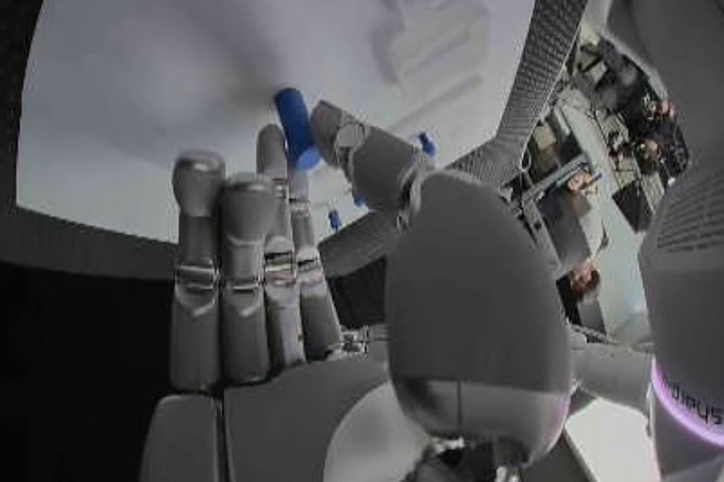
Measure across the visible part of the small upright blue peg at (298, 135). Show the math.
True span ≈ 4.1 cm
Edge pixels: (286, 90), (307, 168)
Apparent span = √((307 - 286)² + (168 - 90)²) = 81 px
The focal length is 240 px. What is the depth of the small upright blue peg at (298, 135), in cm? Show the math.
Depth = focal length · true span / apparent span = 240 · 4.1 / 81 = 12.1 cm
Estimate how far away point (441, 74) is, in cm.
17.1
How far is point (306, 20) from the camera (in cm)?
10.8
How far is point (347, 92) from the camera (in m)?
0.16
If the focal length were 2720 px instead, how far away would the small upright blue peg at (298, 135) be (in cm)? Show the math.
Depth = focal length · true span / apparent span = 2720 · 4.1 / 81 = 137.7 cm
